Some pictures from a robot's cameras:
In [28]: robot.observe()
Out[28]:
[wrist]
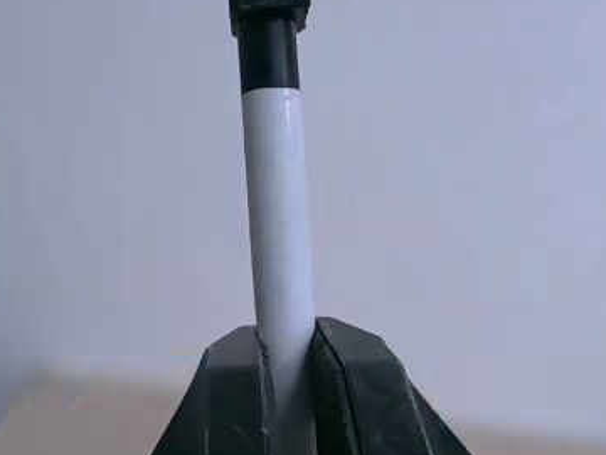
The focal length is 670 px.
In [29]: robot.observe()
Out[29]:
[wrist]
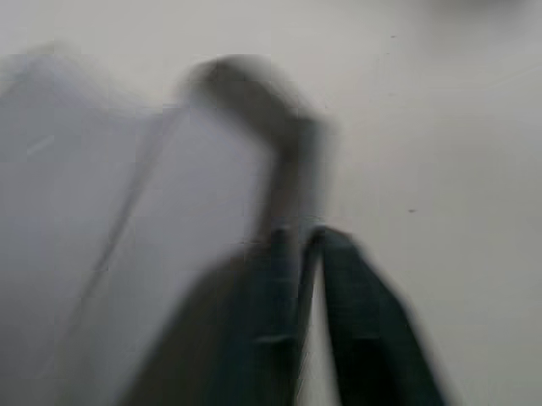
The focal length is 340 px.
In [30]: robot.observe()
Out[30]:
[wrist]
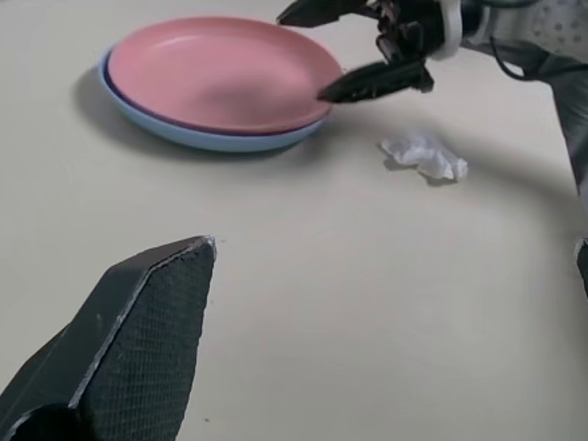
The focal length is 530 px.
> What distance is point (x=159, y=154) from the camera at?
around 382 mm
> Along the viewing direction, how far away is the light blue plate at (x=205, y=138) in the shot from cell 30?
around 372 mm
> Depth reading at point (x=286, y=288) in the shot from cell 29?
around 70 mm
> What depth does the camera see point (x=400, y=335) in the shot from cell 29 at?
around 62 mm
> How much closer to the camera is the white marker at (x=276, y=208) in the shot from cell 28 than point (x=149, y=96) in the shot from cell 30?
333 mm
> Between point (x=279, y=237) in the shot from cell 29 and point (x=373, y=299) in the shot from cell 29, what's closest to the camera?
point (x=373, y=299) in the shot from cell 29
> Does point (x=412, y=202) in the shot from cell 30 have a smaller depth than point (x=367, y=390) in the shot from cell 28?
no
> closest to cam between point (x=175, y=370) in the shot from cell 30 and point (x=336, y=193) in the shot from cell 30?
point (x=175, y=370) in the shot from cell 30
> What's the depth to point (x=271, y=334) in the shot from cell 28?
around 92 mm
